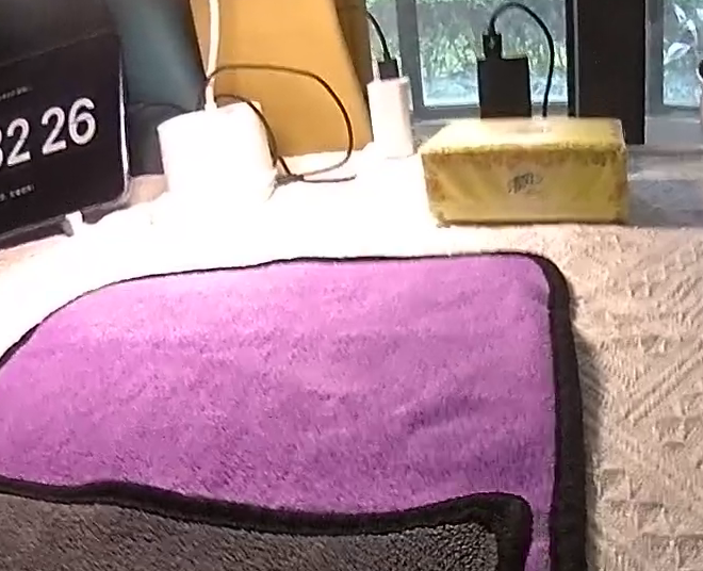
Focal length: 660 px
Q1. The yellow tissue pack at 523,170: less than 60 centimeters from camera? (yes/no)
A1. yes

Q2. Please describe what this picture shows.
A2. The picture shows a folded purple and grey cloth with black edging on a pale textured surface, with a yellow pack, white objects with cables and a screen displaying digits behind it, near a window.

Q3. The point at 457,230 or the point at 207,552: which one is nearer the camera?
A3. the point at 207,552

Q4. How far from the point at 294,378 is the point at 316,44 in cm? A rough figure will do.
A4. about 35 centimeters

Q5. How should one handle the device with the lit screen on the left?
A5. Grip it gently by its edges, avoiding pressure on the screen.

Q6. Please compute the straight-line distance between the yellow tissue pack at 523,170 and the point at 207,552. Give it in cm. A rough figure will do.
A6. about 28 centimeters

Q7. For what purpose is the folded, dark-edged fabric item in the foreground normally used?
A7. Wiping and drying surfaces.

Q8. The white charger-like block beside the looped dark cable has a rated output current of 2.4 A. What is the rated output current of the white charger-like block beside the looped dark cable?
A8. Its rated output current is 2.4 A.

